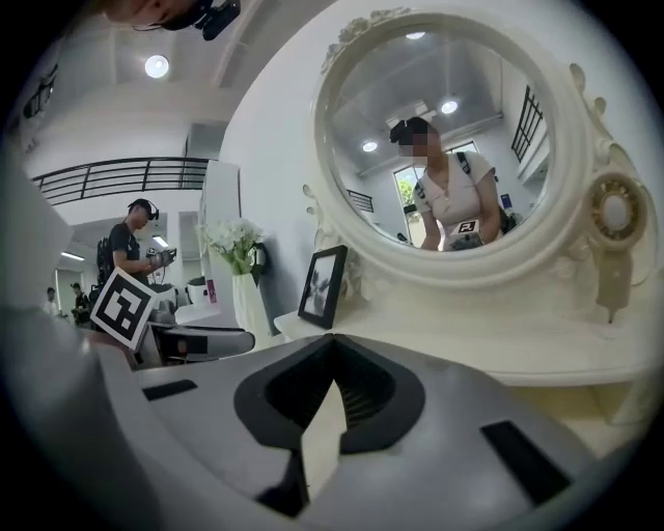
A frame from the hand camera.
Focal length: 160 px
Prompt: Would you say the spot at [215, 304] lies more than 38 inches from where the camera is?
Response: yes

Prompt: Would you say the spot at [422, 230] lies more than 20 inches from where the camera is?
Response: no

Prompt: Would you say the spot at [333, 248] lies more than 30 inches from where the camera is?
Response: no

